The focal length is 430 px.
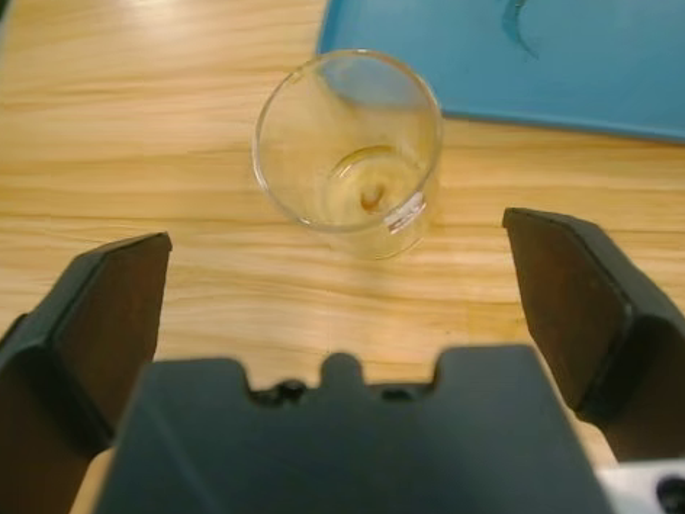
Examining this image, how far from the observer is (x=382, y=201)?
0.776 feet

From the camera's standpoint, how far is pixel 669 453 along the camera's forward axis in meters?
0.066

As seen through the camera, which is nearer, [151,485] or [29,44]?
[151,485]

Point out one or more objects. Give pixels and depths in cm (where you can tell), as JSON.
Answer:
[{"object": "glass", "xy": [353, 153]}, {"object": "coffee", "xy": [367, 189], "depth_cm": 23.9}]

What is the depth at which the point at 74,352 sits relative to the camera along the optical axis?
0.245 feet

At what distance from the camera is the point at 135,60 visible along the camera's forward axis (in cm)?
30.4

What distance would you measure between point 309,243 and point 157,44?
7.34 inches

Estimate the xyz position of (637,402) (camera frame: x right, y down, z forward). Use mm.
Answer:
(51, 25, 74)

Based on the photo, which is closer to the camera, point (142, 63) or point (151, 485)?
point (151, 485)

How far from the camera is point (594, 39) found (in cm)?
22.6

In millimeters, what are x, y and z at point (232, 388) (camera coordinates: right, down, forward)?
(-13, 16, 52)

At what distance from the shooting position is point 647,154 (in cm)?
21.1

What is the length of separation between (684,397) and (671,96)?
208mm

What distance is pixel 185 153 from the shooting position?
278 millimetres

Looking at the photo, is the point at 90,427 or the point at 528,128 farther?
the point at 528,128

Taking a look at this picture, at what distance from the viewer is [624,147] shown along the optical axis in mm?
214

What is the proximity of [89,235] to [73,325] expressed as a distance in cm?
24.3

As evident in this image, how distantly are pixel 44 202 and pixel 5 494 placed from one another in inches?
11.64
